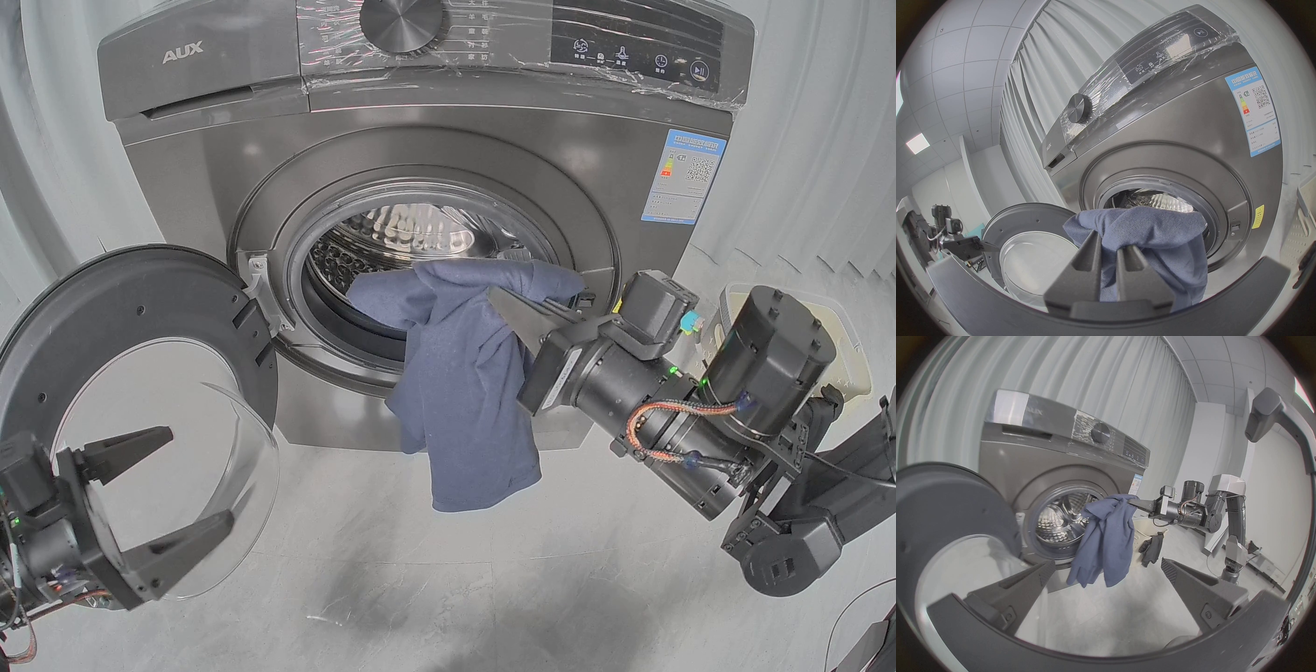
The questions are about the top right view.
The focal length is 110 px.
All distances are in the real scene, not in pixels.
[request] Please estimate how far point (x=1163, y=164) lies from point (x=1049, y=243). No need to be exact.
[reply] ~38 centimeters
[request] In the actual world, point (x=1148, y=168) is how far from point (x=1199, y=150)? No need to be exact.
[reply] ~9 centimeters
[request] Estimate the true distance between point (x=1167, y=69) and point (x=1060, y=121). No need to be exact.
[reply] ~25 centimeters
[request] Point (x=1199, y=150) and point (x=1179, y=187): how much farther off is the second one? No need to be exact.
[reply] ~4 centimeters
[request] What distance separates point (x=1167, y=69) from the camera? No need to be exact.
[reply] ~11 centimeters
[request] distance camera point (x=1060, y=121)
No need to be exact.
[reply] ~27 centimeters
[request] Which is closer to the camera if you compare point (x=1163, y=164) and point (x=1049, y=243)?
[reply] point (x=1163, y=164)
